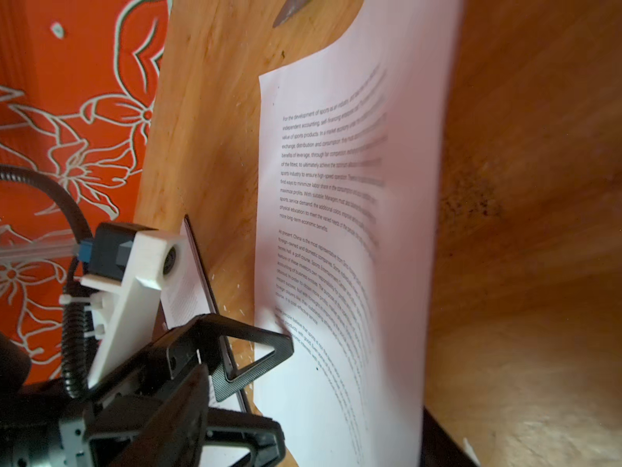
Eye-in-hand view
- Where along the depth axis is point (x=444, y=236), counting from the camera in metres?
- 0.124 metres.
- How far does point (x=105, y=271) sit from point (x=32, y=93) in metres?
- 0.491 metres.
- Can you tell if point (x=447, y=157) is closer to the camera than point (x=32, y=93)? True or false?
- True.
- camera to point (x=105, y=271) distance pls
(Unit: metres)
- 0.148 metres.
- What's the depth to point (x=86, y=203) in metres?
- 0.652 metres.
